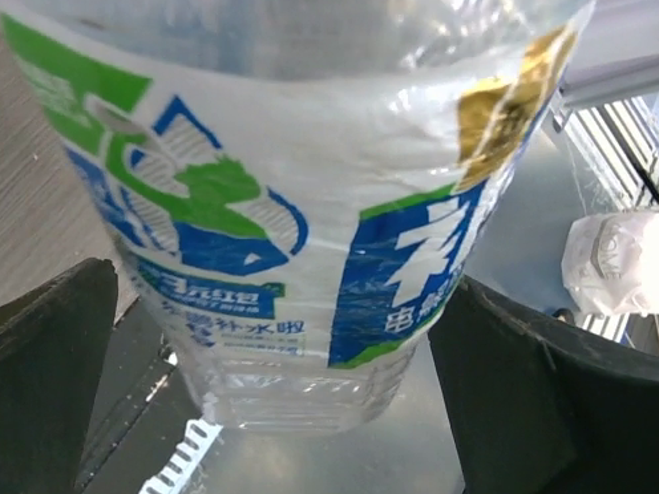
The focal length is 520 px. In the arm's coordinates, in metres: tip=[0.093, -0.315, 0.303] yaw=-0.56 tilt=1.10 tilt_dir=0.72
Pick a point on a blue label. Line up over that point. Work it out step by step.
Blue label: at (405, 255)
Where the gripper would land: (85, 281)
Gap right in the picture ≈ -0.022 m (measured parallel to the ground, though from here the point appears right of the landing spot)
Gap up in the picture ≈ 0.001 m
Picture right, in the arm's axes = (cos(yaw), sin(yaw)) = (cos(-0.56), sin(-0.56)) = (0.847, -0.531)
Picture up, in the arm's axes = (-sin(yaw), cos(yaw)) = (0.531, 0.847)
Move = gap right · picture right + gap up · picture up = -0.022 · (0.847, -0.531) + 0.001 · (0.531, 0.847) = (-0.018, 0.013) m
Target = tip + move = (0.093, -0.315) + (-0.018, 0.013) = (0.075, -0.302) m
Length of the move = √((-0.018)² + 0.013²) = 0.022 m
Lined up before moving (within 0.02 m)? 0.022 ≥ 0.02, so no
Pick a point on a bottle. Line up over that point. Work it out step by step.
Bottle: at (294, 82)
Where the gripper would land: (85, 281)
Gap right in the picture ≈ -0.046 m (measured parallel to the ground, though from here the point appears right of the landing spot)
Gap up in the picture ≈ 0.017 m
Picture right, in the arm's axes = (cos(yaw), sin(yaw)) = (cos(-0.56), sin(-0.56)) = (0.847, -0.531)
Picture up, in the arm's axes = (-sin(yaw), cos(yaw)) = (0.531, 0.847)
Move = gap right · picture right + gap up · picture up = -0.046 · (0.847, -0.531) + 0.017 · (0.531, 0.847) = (-0.030, 0.039) m
Target = tip + move = (0.093, -0.315) + (-0.030, 0.039) = (0.063, -0.276) m
Length of the move = √((-0.030)² + 0.039²) = 0.049 m
Lined up before moving (within 0.02 m)? 0.049 ≥ 0.02, so no
